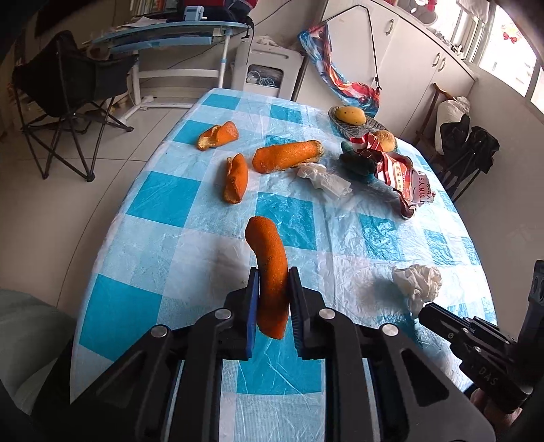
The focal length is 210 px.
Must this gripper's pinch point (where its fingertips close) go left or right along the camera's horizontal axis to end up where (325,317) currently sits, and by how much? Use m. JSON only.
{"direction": "right", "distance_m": 0.022}

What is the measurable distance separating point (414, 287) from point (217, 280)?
15.8 cm

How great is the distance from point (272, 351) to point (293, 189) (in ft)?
0.49

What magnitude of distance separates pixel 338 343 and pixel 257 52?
1223 millimetres

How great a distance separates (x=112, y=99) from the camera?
0.64 m

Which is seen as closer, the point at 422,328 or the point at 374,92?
the point at 422,328

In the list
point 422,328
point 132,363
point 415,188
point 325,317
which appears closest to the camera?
point 132,363

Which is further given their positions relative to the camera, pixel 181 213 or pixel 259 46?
pixel 259 46

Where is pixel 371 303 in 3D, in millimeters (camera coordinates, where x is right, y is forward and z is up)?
(84, 151, -69)

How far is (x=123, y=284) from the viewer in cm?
11.6

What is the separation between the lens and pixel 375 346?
0.214 ft

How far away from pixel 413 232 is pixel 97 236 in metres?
0.84

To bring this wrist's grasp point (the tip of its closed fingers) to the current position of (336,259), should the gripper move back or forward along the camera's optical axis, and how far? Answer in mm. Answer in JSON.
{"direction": "forward", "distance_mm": 40}

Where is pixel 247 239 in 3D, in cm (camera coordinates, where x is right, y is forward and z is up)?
(-1.5, 13.7, -1.2)

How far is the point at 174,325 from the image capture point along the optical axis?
111 mm

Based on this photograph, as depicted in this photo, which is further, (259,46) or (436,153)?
(436,153)

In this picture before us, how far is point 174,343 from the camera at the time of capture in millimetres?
68

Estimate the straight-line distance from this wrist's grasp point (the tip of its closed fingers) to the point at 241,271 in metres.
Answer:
0.03

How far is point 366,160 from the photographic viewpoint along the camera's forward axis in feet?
0.78

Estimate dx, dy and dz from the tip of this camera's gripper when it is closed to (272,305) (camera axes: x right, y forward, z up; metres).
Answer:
(0.001, -0.024, -0.011)

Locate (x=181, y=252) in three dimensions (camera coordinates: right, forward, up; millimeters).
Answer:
(-65, 144, -24)

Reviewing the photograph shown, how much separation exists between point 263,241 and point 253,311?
4.8cm

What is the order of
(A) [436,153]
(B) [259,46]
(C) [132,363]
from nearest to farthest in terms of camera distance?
(C) [132,363] < (B) [259,46] < (A) [436,153]

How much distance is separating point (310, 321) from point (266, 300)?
0.117ft

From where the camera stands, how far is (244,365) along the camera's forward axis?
106 millimetres

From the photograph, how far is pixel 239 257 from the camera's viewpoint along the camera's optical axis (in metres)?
0.15

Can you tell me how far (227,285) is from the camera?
0.14m
